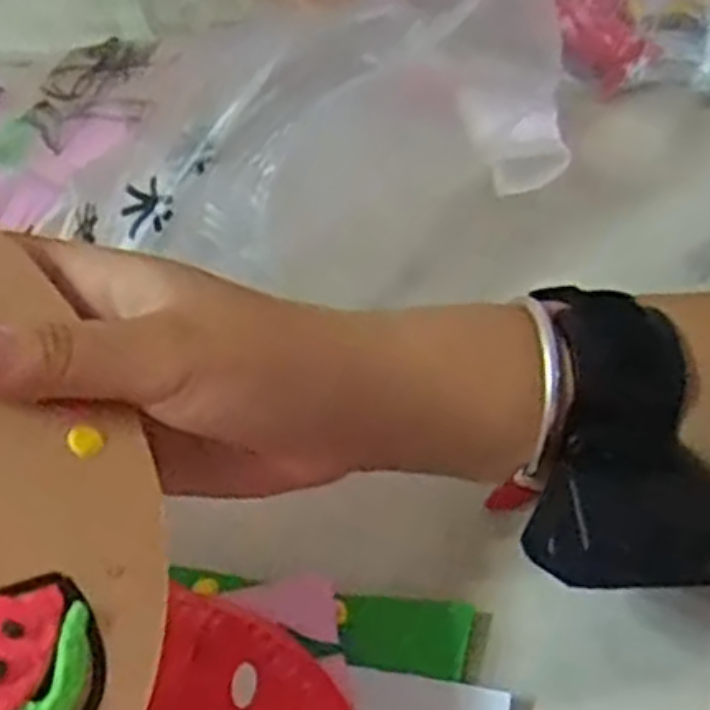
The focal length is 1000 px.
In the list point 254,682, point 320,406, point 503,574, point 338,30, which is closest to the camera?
point 320,406

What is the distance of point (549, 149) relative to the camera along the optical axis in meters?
0.507

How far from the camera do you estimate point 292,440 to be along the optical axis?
285 mm

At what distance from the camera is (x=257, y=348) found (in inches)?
10.52

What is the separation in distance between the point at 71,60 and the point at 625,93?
0.312 meters

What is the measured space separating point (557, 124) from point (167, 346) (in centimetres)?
34.1

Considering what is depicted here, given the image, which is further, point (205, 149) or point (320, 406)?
point (205, 149)

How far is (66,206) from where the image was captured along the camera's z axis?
433 millimetres

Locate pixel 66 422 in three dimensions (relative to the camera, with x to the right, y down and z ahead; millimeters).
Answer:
(-74, 17, 253)

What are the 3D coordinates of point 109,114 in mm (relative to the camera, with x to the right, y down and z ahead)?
(-126, -122, 520)

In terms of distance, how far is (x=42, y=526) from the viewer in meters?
0.234

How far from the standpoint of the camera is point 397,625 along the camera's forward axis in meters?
0.334

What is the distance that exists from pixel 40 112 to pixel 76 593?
0.394 meters

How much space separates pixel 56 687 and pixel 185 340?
0.091m

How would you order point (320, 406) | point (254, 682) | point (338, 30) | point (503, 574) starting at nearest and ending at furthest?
point (320, 406) → point (254, 682) → point (503, 574) → point (338, 30)

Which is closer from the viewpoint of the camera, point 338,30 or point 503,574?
point 503,574

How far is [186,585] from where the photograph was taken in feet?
1.167

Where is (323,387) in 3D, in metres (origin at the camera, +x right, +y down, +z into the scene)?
(-0.009, 0.009, 0.274)

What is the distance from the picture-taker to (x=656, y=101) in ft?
1.812

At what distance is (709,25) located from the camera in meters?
0.551

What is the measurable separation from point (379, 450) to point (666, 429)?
0.299 ft

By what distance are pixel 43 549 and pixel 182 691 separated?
0.338ft
